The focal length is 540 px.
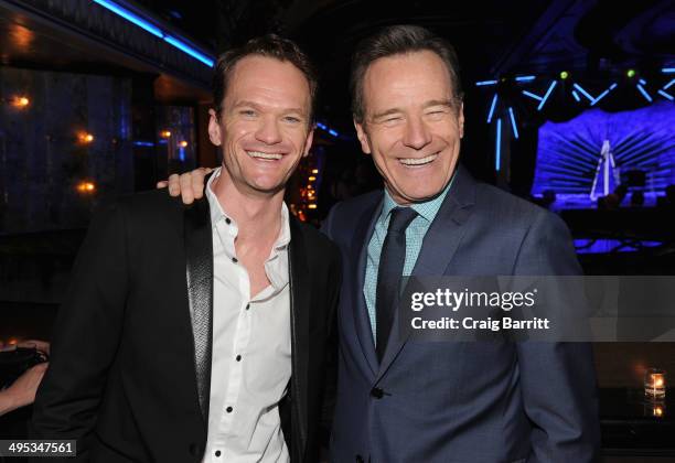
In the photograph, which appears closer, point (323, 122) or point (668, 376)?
point (668, 376)

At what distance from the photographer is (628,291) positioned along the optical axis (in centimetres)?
699

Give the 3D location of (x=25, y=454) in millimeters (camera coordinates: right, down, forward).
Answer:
(-1026, 736, 1781)

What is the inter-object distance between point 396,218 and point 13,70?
12.0 m

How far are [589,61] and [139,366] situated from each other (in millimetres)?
11595

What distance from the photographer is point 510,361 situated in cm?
171

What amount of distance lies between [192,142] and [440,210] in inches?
692

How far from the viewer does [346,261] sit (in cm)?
218

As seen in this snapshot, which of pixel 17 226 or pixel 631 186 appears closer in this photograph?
pixel 17 226

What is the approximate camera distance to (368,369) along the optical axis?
1.77 meters

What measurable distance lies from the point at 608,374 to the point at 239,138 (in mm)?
4517

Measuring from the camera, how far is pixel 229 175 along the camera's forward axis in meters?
2.06

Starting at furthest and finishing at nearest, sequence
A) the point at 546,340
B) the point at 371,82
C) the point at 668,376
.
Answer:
the point at 668,376, the point at 371,82, the point at 546,340

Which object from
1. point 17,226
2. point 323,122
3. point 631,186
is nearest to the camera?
point 17,226

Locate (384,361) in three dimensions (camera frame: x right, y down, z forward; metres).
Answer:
(0.15, 0.41, 1.71)

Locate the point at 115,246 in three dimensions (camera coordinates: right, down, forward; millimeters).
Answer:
(-720, 48, 1752)

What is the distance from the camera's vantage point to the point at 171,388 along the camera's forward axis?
5.72 ft

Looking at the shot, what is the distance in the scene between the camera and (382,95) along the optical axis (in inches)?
75.2

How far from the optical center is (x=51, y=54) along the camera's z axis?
1052 centimetres

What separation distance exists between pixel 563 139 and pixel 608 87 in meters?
2.18

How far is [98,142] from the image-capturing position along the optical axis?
12609 millimetres

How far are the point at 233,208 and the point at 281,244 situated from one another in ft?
0.74

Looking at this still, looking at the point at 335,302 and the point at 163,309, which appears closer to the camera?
the point at 163,309
